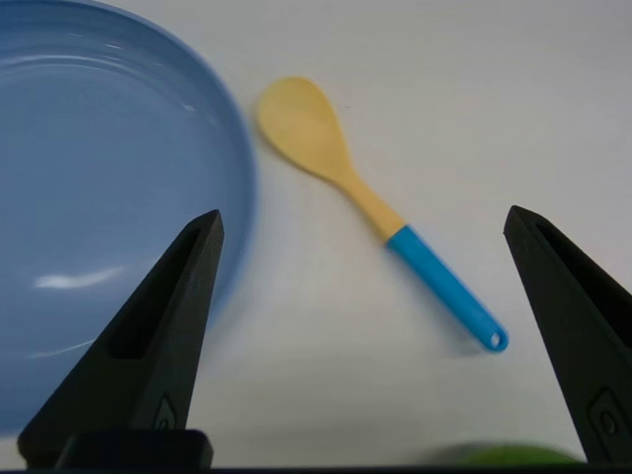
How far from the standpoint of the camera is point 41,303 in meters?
0.200

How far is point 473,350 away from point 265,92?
7.19 inches

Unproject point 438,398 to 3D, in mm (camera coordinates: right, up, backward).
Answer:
(62, -82, -211)

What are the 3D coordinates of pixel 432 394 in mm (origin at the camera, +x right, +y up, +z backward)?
(60, -80, -212)

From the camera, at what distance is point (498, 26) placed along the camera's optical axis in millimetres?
280

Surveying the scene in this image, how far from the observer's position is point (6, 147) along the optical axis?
8.54 inches

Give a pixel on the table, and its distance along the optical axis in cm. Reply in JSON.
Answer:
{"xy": [567, 99], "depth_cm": 27.0}

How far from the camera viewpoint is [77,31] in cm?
22.1

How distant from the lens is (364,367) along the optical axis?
0.694ft

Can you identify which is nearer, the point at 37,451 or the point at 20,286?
the point at 37,451

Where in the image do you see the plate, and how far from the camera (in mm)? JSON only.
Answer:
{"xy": [41, 197], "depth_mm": 213}

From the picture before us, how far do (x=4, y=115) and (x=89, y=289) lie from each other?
0.100 metres

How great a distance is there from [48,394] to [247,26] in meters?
0.219

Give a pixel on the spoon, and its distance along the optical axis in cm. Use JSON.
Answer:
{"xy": [371, 203], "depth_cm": 22.8}

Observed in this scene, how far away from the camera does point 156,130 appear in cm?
22.7

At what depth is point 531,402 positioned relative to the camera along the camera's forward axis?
216 mm

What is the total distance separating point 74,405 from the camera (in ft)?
0.217

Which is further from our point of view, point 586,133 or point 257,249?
point 586,133

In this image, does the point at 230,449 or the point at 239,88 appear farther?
the point at 239,88

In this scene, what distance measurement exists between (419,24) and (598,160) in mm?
145
